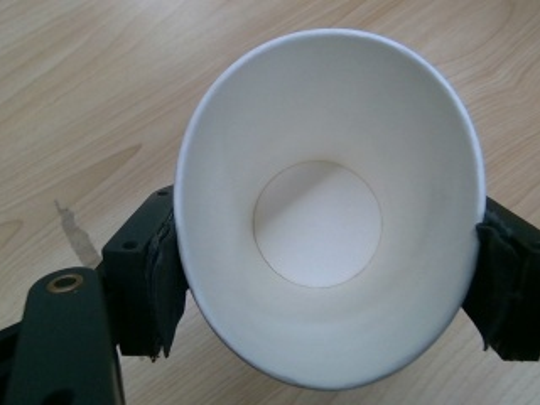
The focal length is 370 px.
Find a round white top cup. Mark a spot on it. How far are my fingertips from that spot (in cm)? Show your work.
Where the fingertips would meet: pixel (309, 209), depth ~ 11.2 cm
Round white top cup: pixel (329, 181), depth ~ 14.3 cm
Ahead = object depth - fingertip depth = 14.3 - 11.2 = 3.1 cm
Right of the fingertips ~ 1.1 cm
Down from the fingertips ~ -1.0 cm
Distance = sqrt(ahead**2 + right**2 + down**2) = sqrt(3.1**2 + 1.1**2 + (-1.0)**2) = 3.4 cm
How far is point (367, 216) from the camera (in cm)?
13.8
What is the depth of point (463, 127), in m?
0.08
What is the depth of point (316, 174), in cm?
14.5
